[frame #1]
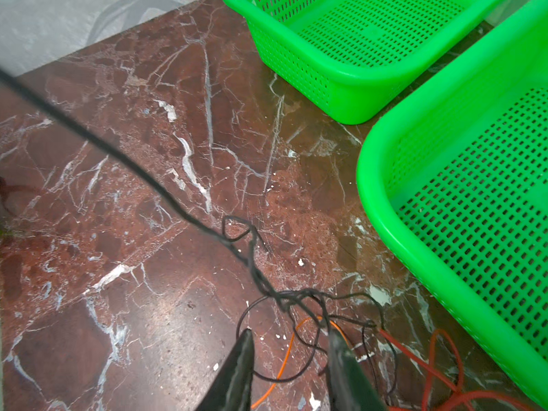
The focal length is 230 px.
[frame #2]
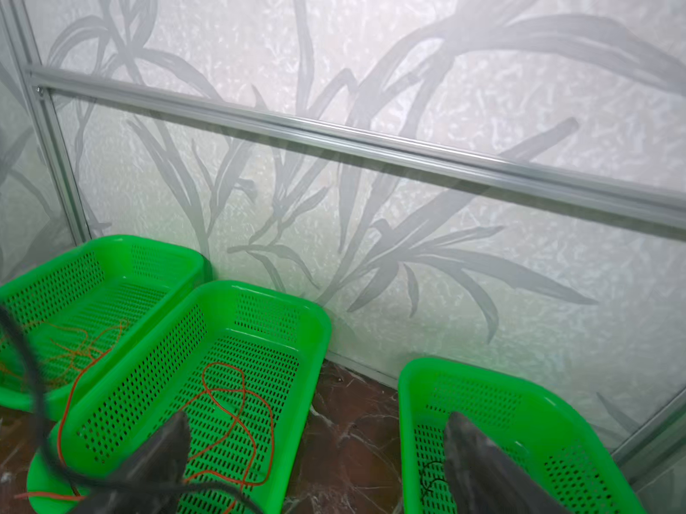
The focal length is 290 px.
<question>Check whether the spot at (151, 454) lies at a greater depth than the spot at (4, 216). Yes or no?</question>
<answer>No.</answer>
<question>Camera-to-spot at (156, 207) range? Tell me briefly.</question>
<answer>About 23.9 inches.</answer>
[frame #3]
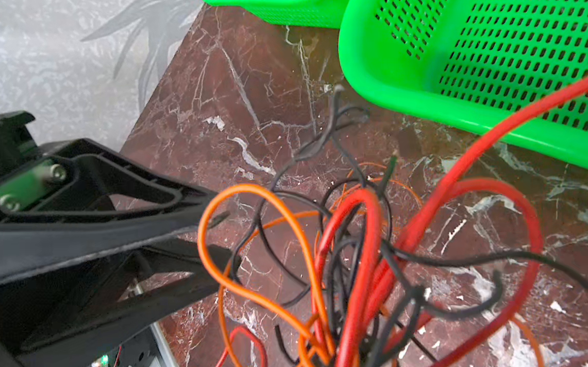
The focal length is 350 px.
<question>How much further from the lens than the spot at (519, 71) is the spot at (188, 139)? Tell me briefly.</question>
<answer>11.4 inches farther.</answer>
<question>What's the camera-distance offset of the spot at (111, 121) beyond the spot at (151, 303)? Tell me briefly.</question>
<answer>Around 22.6 inches, I think.</answer>
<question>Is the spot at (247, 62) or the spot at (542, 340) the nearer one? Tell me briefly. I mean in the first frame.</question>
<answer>That's the spot at (542, 340).</answer>
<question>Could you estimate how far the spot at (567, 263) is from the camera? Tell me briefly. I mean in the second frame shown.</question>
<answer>Looks like 16.6 inches.</answer>
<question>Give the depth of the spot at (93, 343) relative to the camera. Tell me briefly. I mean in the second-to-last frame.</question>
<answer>Roughly 19.0 inches.</answer>
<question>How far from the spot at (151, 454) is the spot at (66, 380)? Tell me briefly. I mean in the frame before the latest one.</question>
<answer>They're about 21.6 inches apart.</answer>
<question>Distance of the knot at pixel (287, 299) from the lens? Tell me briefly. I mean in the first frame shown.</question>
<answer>About 8.6 inches.</answer>
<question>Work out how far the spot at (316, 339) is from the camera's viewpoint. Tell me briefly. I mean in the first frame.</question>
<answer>Depth: 8.0 inches.</answer>
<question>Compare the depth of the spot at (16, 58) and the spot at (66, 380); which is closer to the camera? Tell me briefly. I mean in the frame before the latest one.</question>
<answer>It's the spot at (66, 380).</answer>
